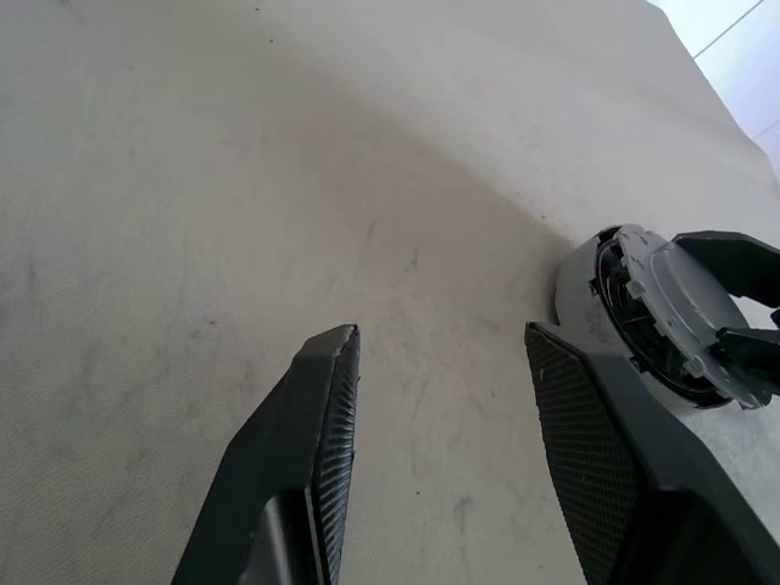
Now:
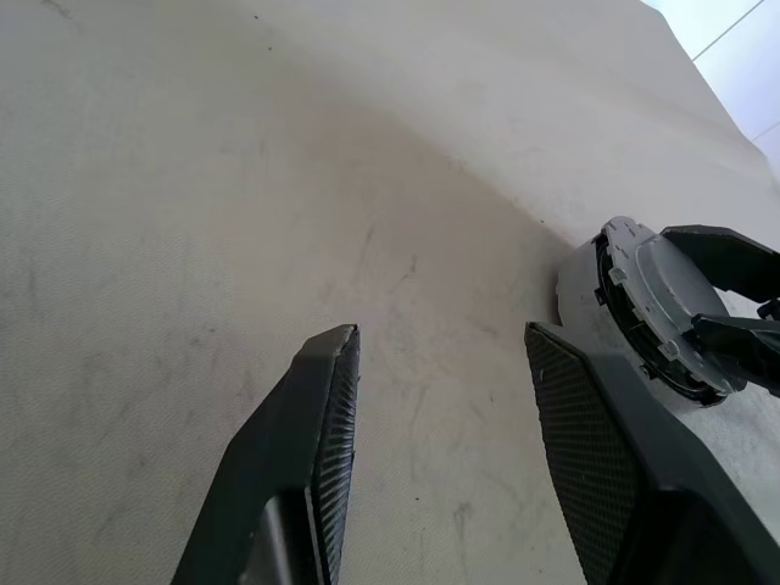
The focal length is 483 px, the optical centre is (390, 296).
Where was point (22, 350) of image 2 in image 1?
[21, 340]
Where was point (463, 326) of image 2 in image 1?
[465, 320]
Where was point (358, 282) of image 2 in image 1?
[360, 275]
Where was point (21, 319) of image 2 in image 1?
[20, 309]
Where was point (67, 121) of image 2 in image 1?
[67, 111]
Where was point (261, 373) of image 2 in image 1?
[262, 365]
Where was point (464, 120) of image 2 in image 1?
[466, 115]
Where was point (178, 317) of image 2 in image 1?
[178, 309]
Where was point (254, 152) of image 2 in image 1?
[255, 145]
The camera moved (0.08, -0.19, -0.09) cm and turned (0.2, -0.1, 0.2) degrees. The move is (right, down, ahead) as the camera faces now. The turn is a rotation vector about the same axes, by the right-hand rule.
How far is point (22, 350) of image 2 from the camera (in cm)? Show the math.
Match in image 1: (21, 340)
Lens distortion: too large to triangulate
Depth by eye ≈ 12.2 cm
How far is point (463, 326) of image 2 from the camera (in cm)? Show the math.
Match in image 1: (465, 320)
Lens distortion: small
Without the rotation = (465, 320) rotated by (-0.2, 0.1, -0.2) degrees = (466, 321)
Disparity in y = 321 - 326 = -5 px, too small to triangulate
Depth by eye ≈ 20.6 cm
